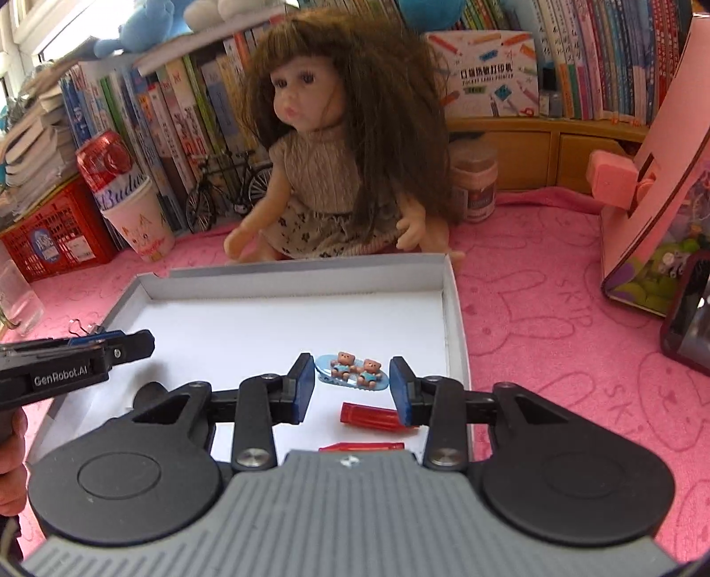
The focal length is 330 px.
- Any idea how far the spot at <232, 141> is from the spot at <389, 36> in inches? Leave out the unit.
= 9.9
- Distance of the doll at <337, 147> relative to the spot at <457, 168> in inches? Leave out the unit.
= 4.5
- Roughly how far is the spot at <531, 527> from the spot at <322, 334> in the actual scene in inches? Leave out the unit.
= 8.2
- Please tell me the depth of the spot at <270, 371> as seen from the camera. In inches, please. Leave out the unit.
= 8.6
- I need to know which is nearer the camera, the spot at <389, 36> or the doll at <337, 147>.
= spot at <389, 36>
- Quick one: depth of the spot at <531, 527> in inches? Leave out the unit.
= 1.4
